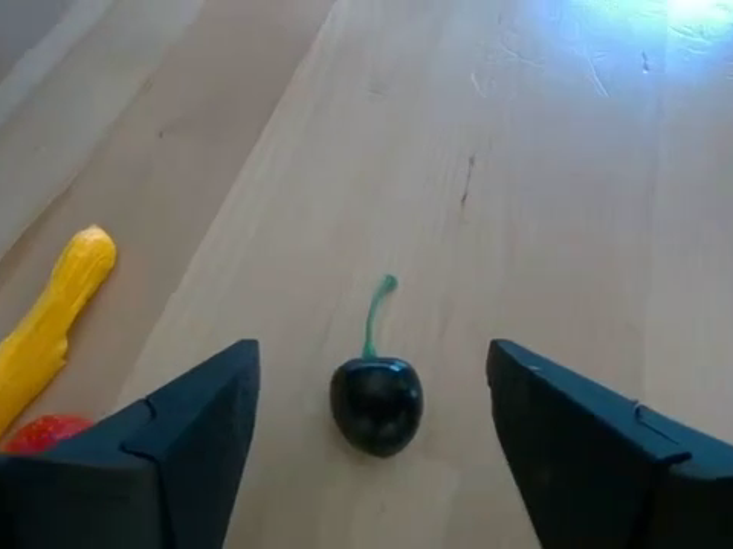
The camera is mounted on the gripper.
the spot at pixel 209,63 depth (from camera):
17.9cm.
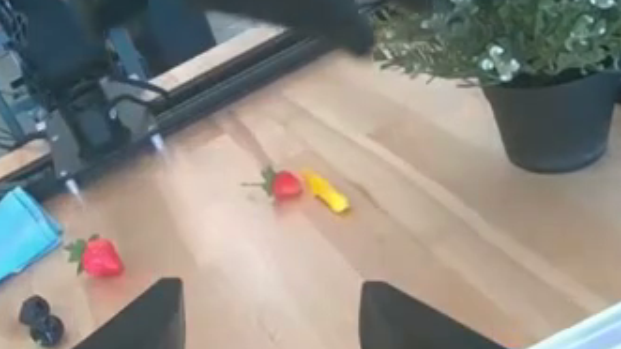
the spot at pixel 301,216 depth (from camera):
49.5cm.
